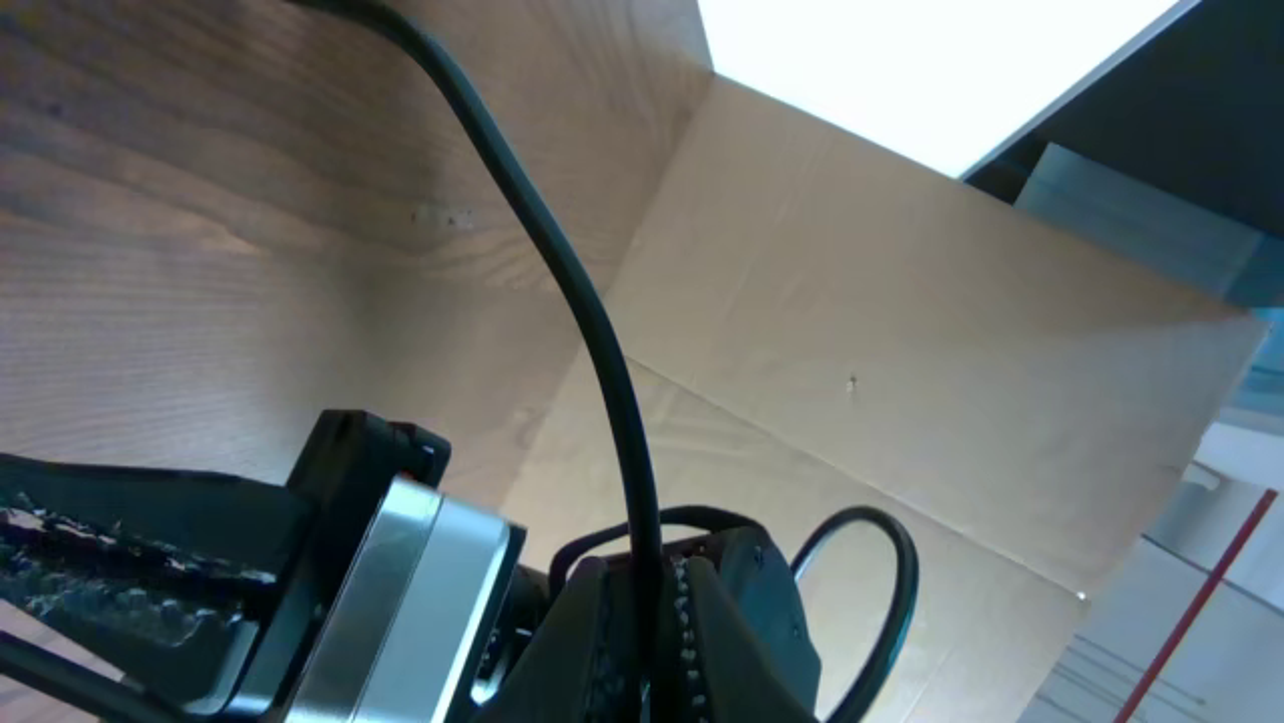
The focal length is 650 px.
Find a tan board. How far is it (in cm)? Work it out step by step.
Pixel: (992, 368)
Edge pixels: (657, 200), (1184, 464)
Size in pixels = √((1184 - 657)² + (464 - 200)²) = 589 px
Actual size ≈ 76.3 cm
Distance = focal length · actual size / size in pixels = 650 · 76.3 / 589 = 84.2 cm
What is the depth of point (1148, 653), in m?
2.12
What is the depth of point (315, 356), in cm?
39.2
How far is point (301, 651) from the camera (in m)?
0.15
